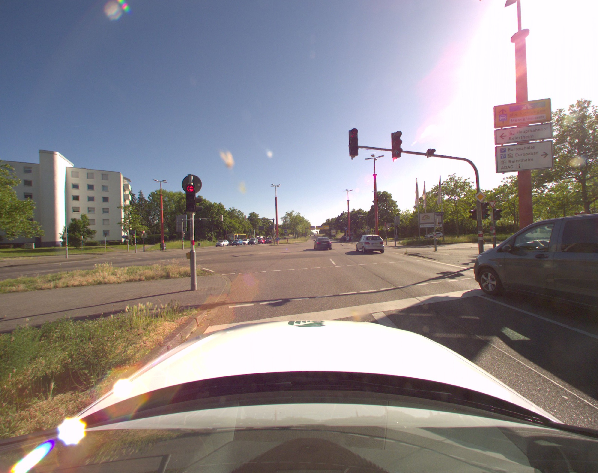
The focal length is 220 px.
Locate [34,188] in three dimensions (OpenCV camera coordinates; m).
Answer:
(-59.38, -10.11, 49.42)

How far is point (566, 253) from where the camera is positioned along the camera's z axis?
13.1 ft

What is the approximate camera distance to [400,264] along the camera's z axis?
39.5ft

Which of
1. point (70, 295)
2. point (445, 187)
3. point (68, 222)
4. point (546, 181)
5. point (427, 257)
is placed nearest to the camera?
point (70, 295)

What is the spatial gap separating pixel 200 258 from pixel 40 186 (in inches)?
2243

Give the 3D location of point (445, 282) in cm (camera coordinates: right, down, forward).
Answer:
(455, 148, 713)

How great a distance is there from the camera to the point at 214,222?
2490 inches

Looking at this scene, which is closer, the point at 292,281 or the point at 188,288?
the point at 188,288

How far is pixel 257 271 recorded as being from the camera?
10601mm

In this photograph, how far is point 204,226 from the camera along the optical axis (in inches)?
2486

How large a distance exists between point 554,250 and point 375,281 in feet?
14.1

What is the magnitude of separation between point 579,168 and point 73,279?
37949mm

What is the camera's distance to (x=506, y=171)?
9633mm

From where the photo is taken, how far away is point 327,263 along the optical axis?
41.3ft

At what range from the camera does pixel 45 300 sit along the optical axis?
6.19m

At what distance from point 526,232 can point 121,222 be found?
61.7 meters

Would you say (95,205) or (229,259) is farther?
(95,205)

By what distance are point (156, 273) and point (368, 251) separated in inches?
659

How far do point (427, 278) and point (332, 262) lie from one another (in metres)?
5.97

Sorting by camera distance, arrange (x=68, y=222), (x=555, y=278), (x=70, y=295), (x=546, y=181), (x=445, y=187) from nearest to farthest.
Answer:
1. (x=555, y=278)
2. (x=70, y=295)
3. (x=546, y=181)
4. (x=445, y=187)
5. (x=68, y=222)

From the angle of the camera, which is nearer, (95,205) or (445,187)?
(445,187)

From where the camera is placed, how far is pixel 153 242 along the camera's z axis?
58.2 metres

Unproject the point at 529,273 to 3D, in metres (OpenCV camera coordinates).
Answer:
(4.72, 0.78, 4.66)
